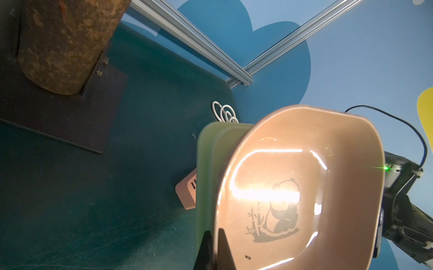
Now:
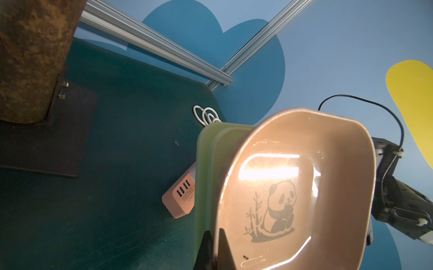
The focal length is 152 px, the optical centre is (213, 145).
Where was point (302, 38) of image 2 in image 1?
[333, 46]
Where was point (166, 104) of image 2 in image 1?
[188, 95]
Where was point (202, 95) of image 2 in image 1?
[222, 91]
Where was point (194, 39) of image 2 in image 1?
[224, 33]
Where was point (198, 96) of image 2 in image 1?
[218, 92]
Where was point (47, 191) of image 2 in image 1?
[75, 162]
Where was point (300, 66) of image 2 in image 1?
[327, 76]
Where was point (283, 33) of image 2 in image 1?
[314, 38]
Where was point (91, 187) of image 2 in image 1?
[114, 166]
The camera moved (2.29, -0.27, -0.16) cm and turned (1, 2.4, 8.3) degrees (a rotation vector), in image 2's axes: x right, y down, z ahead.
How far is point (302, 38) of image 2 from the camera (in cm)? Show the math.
Match in image 1: (333, 46)
Lens distortion: small, but non-square pixels can throw off triangulation
Estimated depth ≈ 52.4 cm
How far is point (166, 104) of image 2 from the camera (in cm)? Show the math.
Match in image 1: (188, 95)
Lens distortion: small
With the camera's turn undone = (188, 95) rotated by (-1, -2.4, -8.3) degrees = (175, 102)
Shift in x = 175 - 166 = 9 px, too small to triangulate
Estimated depth ≈ 38.4 cm
